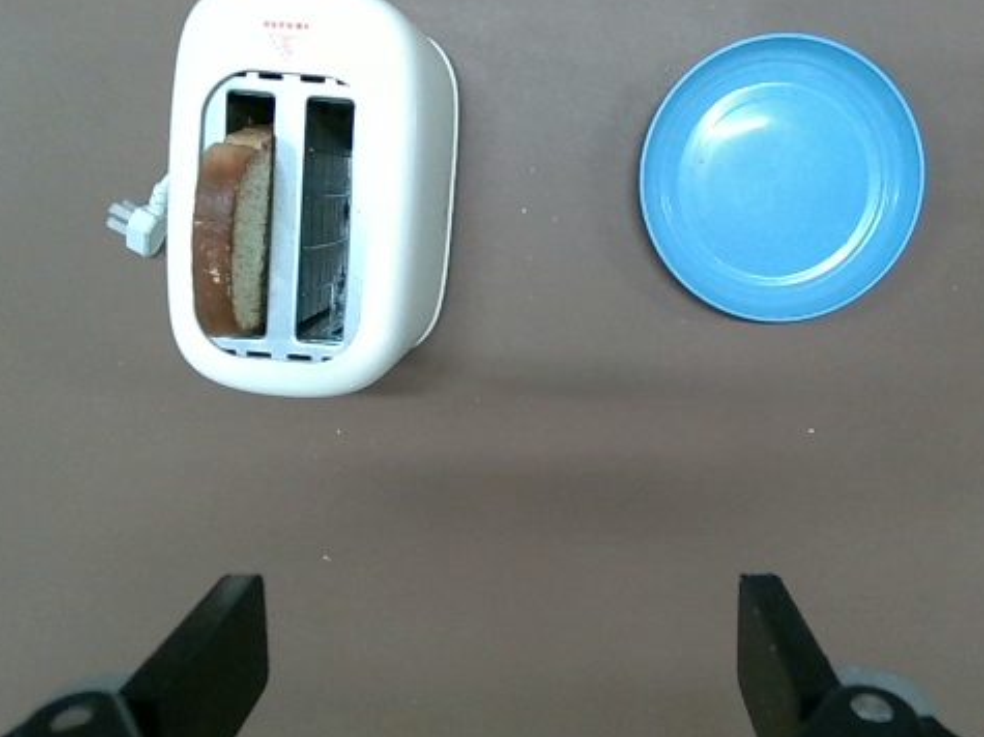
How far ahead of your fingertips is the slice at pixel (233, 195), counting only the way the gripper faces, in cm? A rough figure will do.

22 centimetres

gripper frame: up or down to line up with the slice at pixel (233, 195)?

up

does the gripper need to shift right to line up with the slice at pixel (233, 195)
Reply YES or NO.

NO

